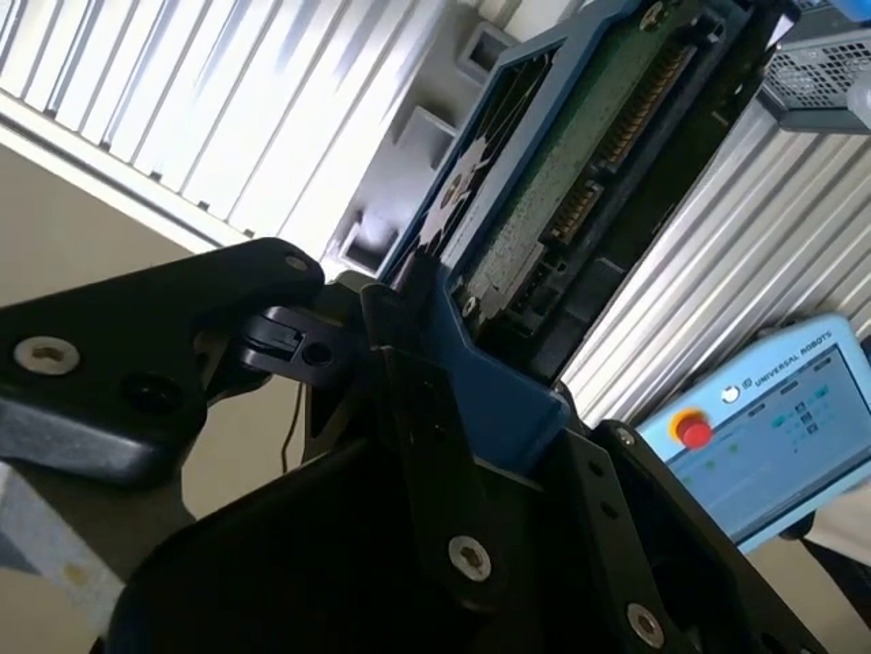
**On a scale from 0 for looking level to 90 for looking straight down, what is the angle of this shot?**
approximately 67 deg

